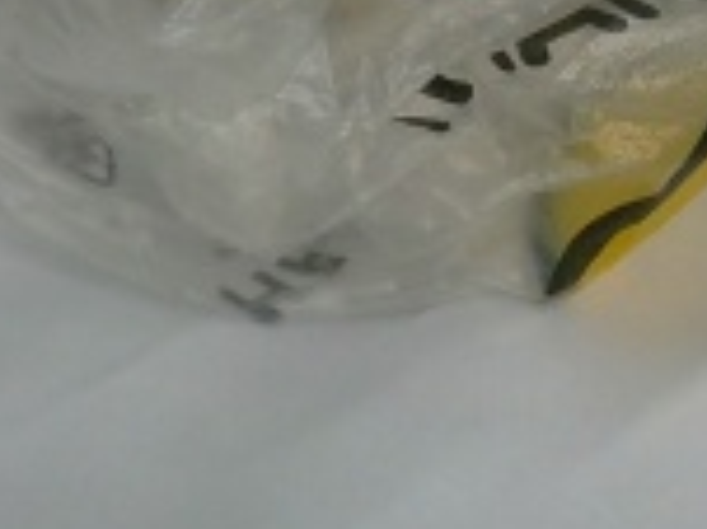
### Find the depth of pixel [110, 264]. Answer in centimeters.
21.1 cm

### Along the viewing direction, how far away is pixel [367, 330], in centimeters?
21.2 cm

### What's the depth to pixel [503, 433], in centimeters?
19.9 cm

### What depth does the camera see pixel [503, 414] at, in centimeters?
20.2 cm

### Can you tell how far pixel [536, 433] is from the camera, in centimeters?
20.0 cm

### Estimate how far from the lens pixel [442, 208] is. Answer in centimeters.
20.2 cm

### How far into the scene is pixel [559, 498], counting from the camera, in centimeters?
19.0 cm

